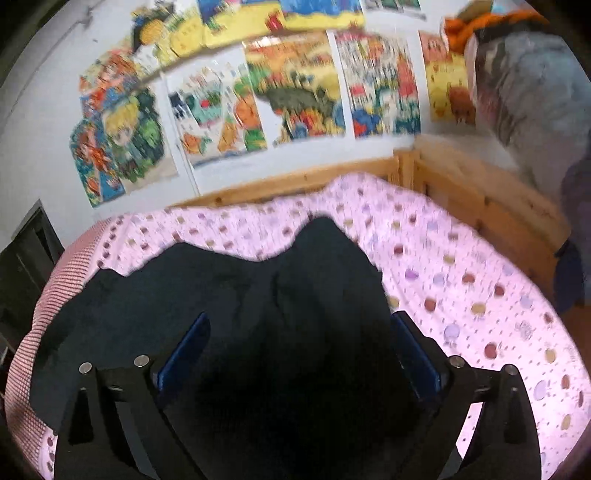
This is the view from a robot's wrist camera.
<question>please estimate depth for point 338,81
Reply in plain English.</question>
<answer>Point 338,81 lies at roughly 54.4 cm from the camera.</answer>
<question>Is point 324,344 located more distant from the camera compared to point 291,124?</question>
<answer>No</answer>
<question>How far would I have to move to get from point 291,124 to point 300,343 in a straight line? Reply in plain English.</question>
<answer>Point 300,343 lies at a distance from point 291,124 of about 64.4 cm.</answer>
